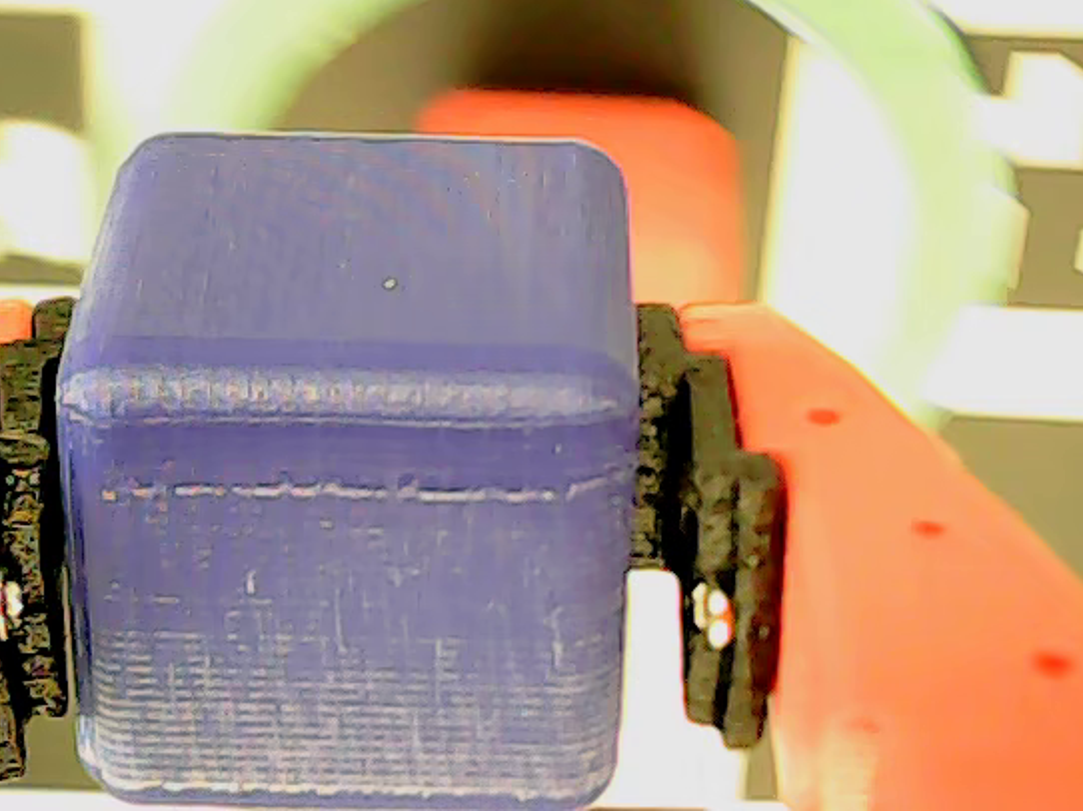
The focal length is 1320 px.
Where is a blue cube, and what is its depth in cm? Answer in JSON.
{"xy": [346, 390], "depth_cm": 9.9}
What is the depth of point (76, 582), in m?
0.102
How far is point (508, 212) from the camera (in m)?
0.115
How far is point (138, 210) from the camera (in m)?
0.112
